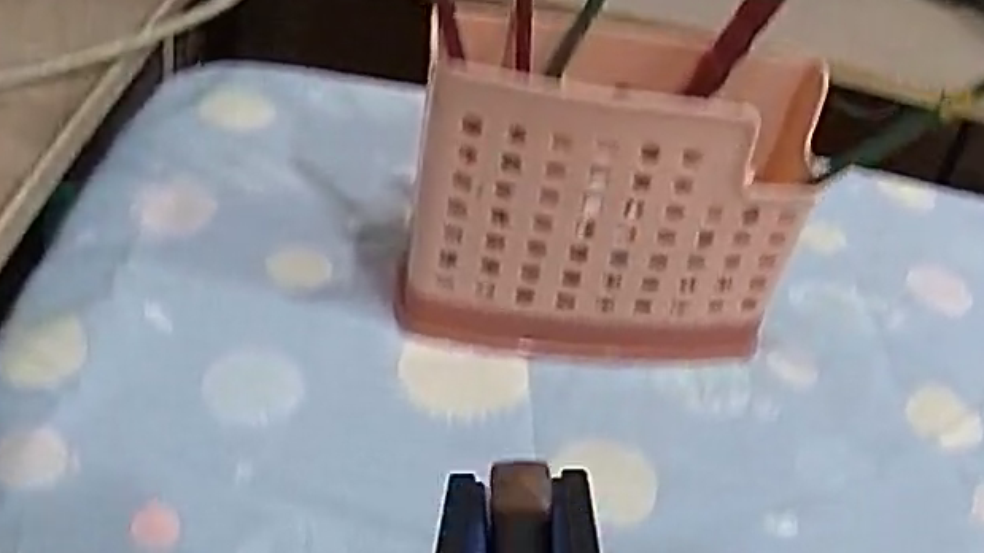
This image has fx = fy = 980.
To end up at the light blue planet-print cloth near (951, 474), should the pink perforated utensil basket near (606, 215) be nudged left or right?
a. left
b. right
b
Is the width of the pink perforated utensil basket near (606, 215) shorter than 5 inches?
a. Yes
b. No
b
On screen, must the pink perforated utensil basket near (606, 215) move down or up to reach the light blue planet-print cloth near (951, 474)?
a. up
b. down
b
